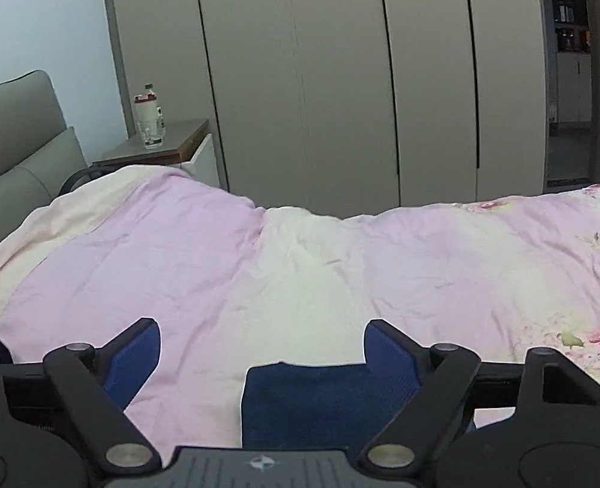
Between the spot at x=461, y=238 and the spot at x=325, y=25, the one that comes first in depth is the spot at x=461, y=238.
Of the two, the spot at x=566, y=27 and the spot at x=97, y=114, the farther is the spot at x=566, y=27.
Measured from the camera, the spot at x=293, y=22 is 1.86 metres away.
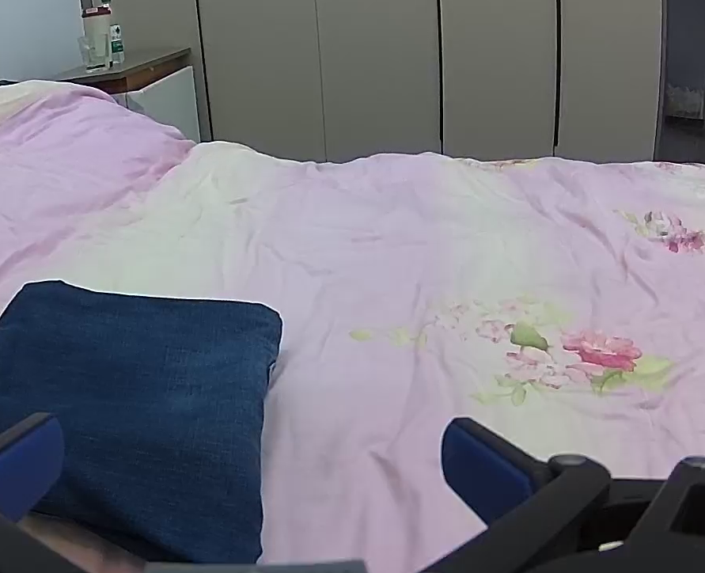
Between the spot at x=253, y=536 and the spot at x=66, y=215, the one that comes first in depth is the spot at x=253, y=536.
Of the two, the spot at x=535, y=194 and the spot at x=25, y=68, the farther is the spot at x=25, y=68.
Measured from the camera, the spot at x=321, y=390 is 0.49 metres away.
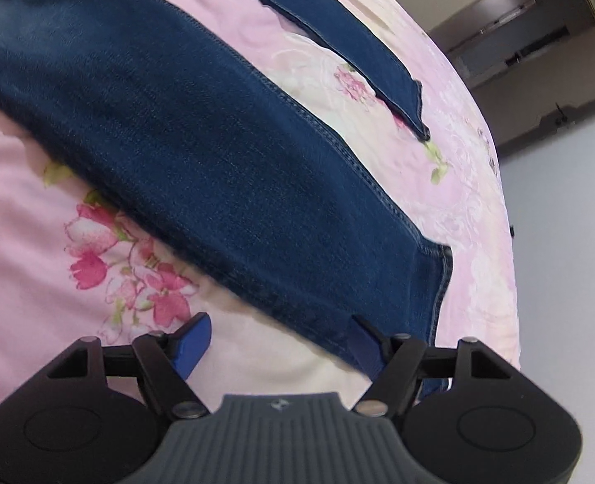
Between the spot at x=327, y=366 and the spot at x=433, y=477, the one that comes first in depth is the spot at x=433, y=477.
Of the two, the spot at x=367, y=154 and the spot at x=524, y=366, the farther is the spot at x=524, y=366.
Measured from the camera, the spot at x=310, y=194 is 0.20 metres away.
